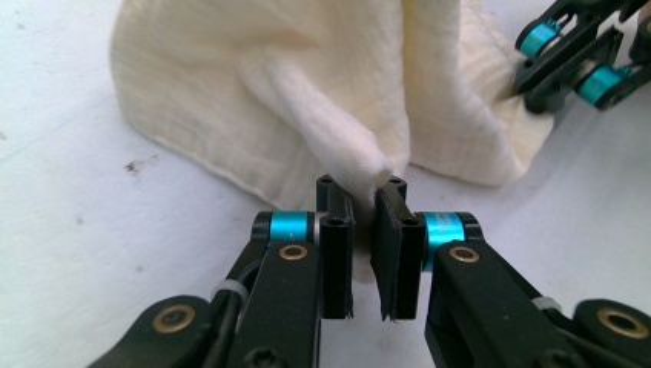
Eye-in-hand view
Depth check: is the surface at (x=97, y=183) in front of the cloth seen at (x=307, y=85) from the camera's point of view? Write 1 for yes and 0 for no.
0
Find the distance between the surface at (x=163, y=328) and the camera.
About 54 millimetres from the camera.
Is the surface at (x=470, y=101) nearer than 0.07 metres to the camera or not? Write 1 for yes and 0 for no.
0
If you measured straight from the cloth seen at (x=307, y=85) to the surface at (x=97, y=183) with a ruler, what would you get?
approx 98 millimetres
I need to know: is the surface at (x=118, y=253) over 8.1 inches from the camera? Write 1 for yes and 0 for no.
0
